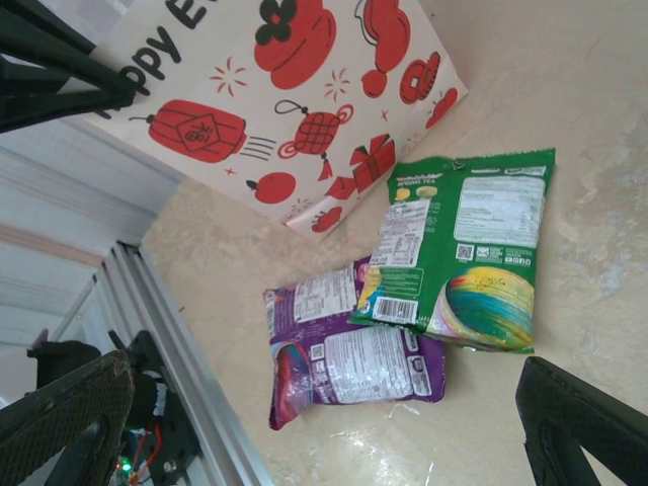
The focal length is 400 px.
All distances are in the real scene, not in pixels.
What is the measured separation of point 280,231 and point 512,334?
0.895ft

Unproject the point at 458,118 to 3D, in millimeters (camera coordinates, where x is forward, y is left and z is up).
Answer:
(371, -128, 114)

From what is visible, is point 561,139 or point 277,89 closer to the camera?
point 277,89

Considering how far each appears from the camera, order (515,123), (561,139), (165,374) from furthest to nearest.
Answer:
(165,374)
(515,123)
(561,139)

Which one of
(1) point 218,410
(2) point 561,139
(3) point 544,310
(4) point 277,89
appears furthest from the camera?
(1) point 218,410

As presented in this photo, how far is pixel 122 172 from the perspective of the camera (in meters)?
0.641

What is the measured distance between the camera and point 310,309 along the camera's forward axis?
1.157 feet

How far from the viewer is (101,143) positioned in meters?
0.601

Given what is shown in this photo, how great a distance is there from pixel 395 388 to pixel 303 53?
0.242 m

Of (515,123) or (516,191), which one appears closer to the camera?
(516,191)

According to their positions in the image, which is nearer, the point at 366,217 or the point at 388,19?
the point at 388,19

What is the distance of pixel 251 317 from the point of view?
44.1 cm

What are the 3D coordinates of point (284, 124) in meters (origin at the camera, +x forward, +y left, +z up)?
(0.275, 0.026, 0.080)

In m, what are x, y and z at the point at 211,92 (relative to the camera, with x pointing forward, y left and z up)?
(0.235, 0.065, 0.087)

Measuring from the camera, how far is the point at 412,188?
1.116 feet

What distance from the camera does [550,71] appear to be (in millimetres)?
334

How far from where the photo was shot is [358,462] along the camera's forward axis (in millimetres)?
318

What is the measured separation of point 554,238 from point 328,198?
182 millimetres

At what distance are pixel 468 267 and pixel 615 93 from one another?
6.85 inches

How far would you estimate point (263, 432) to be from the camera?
14.98 inches

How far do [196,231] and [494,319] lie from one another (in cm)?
41.7

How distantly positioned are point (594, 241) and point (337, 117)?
200 millimetres

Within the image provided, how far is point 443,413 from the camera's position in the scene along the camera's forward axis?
293 millimetres
